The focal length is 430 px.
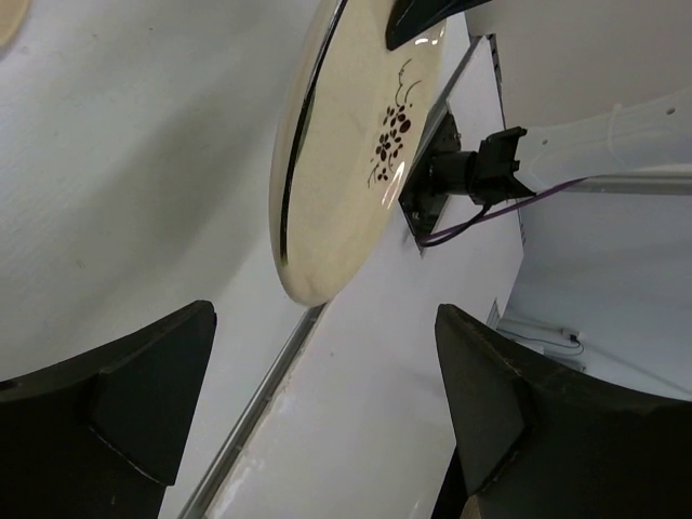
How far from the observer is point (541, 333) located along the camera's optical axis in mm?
2436

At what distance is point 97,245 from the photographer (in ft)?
0.888

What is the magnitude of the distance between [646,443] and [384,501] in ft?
2.255

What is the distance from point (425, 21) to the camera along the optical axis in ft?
0.594

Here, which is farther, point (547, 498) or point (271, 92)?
point (271, 92)

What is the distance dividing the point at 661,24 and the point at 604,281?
695 millimetres

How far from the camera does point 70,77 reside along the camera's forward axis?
0.246 metres

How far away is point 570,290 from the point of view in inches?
48.31

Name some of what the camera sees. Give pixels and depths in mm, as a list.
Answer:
- dark-rimmed plate (336,163): 187 mm

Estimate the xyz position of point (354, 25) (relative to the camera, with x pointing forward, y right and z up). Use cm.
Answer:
(15.7, 0.6, 8.9)

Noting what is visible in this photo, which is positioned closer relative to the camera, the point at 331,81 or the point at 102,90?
the point at 331,81

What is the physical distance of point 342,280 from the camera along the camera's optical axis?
0.212m

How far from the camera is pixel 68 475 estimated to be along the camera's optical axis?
72 millimetres

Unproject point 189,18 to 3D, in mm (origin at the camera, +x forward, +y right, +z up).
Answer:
(299, -105, 174)

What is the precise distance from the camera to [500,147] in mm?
532

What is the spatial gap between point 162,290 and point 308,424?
0.787ft

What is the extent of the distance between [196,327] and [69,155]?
186mm

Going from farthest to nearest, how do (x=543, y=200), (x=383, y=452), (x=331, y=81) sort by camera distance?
(x=543, y=200) → (x=383, y=452) → (x=331, y=81)
